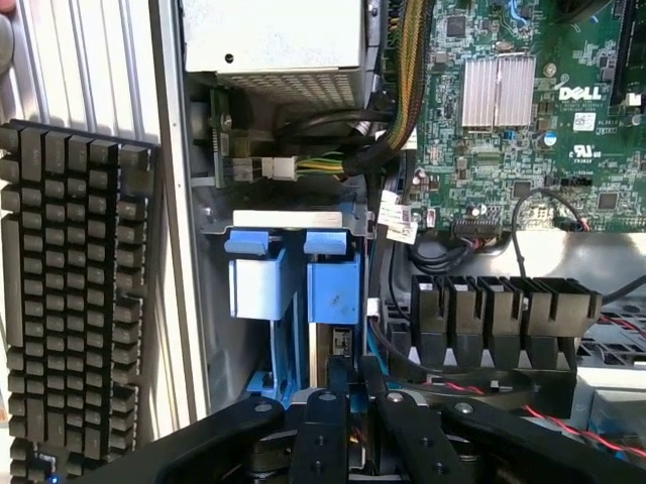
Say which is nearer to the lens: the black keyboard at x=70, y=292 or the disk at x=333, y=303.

The disk is closer to the camera.

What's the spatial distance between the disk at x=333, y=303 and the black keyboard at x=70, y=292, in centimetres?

Approximately 27 centimetres.

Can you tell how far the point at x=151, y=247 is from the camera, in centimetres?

33 centimetres.

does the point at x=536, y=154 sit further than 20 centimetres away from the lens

Yes.

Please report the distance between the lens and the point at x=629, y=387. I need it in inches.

That's 9 inches.

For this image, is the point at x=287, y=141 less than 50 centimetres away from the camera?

Yes.

